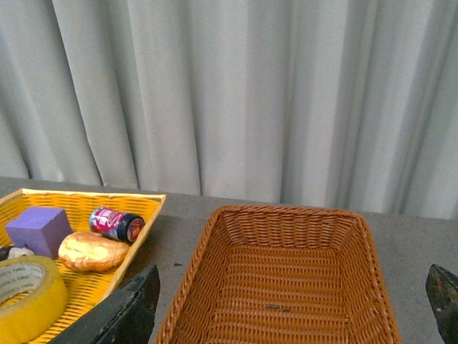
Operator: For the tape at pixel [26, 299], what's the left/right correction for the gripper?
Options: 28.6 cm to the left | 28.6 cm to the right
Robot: 28.6 cm to the left
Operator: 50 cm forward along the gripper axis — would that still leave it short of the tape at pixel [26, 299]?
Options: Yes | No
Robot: No
